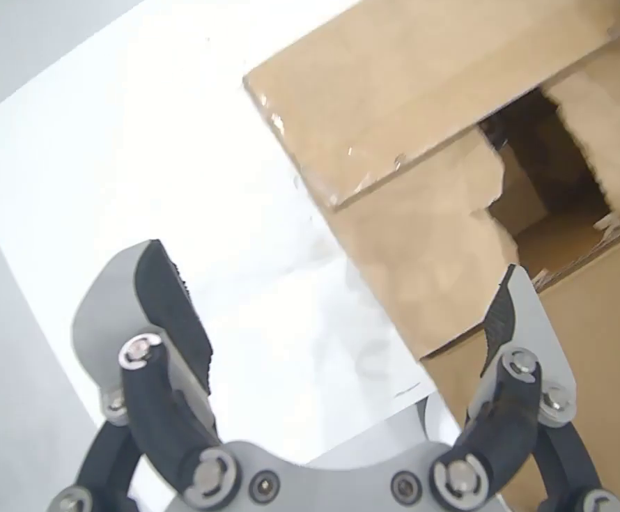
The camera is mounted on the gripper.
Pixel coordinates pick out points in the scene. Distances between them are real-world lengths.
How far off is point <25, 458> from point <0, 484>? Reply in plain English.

From point <0, 484> to point <25, 458> it is 16.6 centimetres.

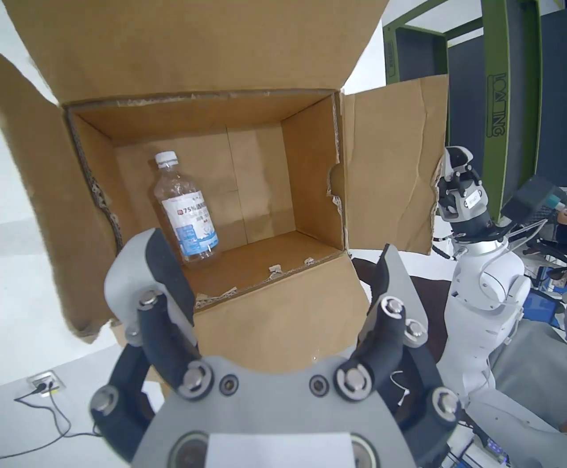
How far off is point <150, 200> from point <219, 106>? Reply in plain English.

From point <219, 106> to point <150, 200> it is 19.8 centimetres.

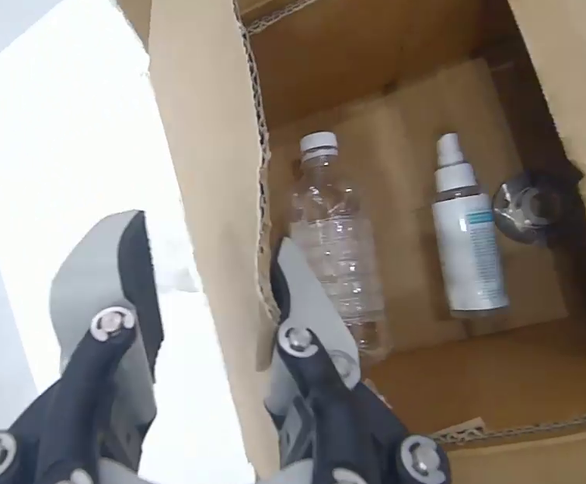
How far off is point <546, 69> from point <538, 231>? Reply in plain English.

From point <538, 231> to point <546, 69> it is 14.8 centimetres.

